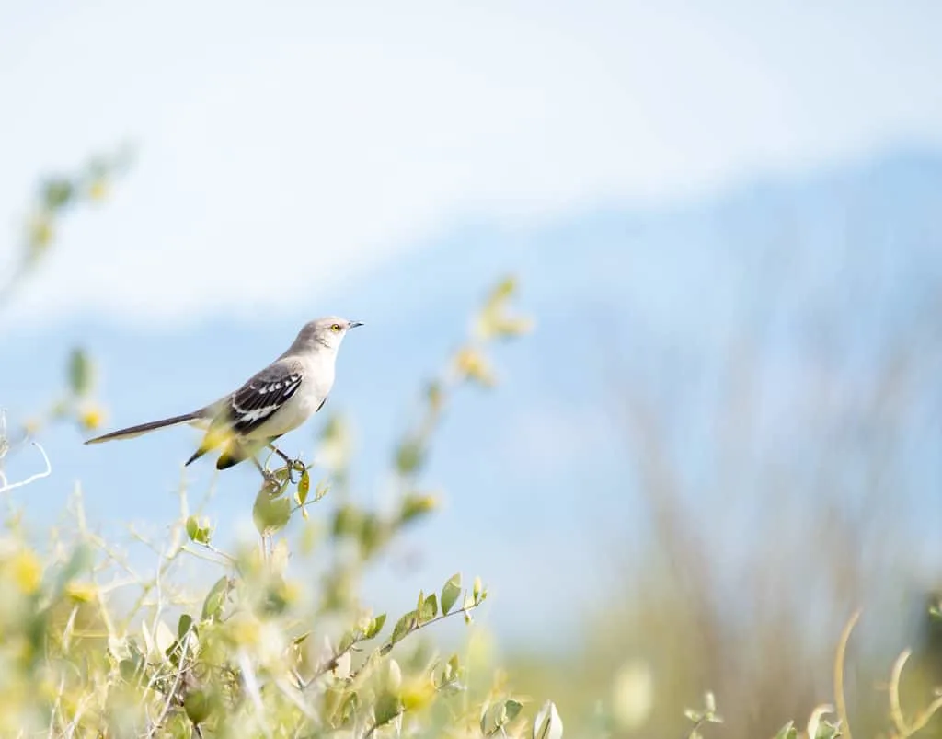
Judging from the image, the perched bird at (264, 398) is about 24 centimetres long.
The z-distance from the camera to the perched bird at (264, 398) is 147 centimetres.
